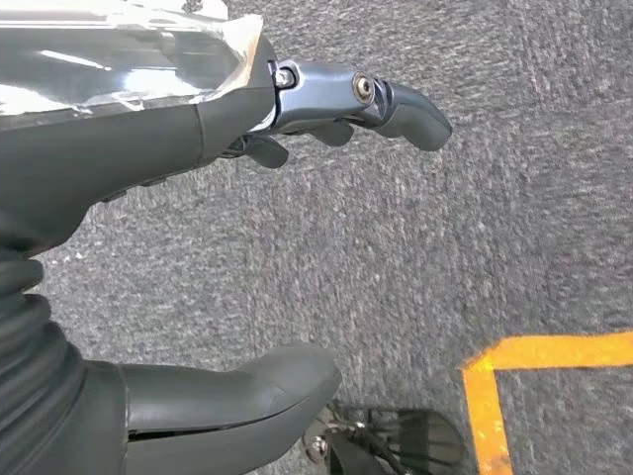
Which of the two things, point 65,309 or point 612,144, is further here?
point 65,309

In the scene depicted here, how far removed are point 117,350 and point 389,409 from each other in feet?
0.826

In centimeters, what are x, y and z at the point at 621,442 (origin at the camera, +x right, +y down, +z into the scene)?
(20.3, 13.7, 26.7)

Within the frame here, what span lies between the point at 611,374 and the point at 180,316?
0.340m

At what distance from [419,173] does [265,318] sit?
174 mm

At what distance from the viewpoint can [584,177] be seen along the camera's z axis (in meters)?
0.299

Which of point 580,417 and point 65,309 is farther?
point 65,309

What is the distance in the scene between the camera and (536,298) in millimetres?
297

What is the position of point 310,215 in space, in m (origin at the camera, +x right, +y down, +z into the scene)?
(-0.005, -0.019, 0.362)

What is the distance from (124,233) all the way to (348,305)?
9.07 inches

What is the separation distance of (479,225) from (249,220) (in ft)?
0.630

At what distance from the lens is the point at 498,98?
328 millimetres

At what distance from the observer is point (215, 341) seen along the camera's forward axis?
0.369m

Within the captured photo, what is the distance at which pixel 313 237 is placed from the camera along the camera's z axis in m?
0.358

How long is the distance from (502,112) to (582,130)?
5.9cm

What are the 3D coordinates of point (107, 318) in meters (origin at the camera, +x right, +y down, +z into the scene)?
(-0.194, 0.075, 0.407)

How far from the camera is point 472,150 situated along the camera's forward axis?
328 mm

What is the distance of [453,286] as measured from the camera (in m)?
0.316

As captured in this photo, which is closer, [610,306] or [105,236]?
[610,306]

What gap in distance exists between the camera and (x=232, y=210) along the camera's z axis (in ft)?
1.264

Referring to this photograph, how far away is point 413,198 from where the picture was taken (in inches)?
13.25
